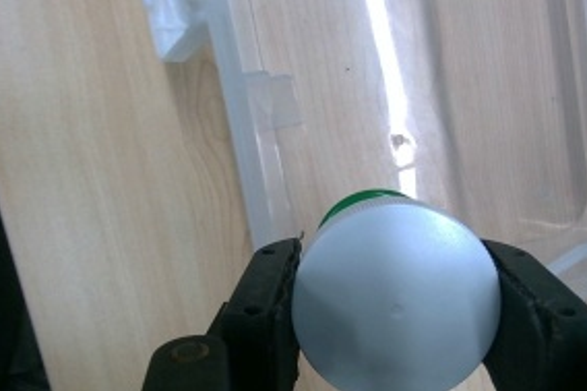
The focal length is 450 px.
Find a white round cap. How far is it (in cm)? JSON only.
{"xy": [395, 305], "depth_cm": 8.5}
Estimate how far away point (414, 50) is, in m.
0.249
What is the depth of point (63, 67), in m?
0.243
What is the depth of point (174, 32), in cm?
18.3
